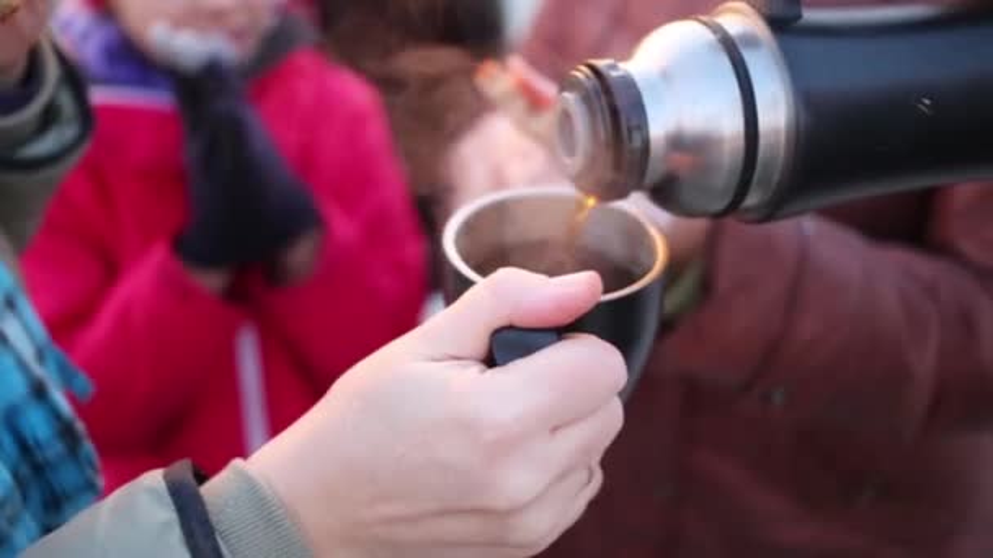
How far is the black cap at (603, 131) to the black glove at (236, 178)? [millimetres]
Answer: About 487 mm, straight-line.
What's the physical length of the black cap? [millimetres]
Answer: I'd guess 59 mm.
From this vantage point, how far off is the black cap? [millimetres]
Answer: Estimated at 723 mm.
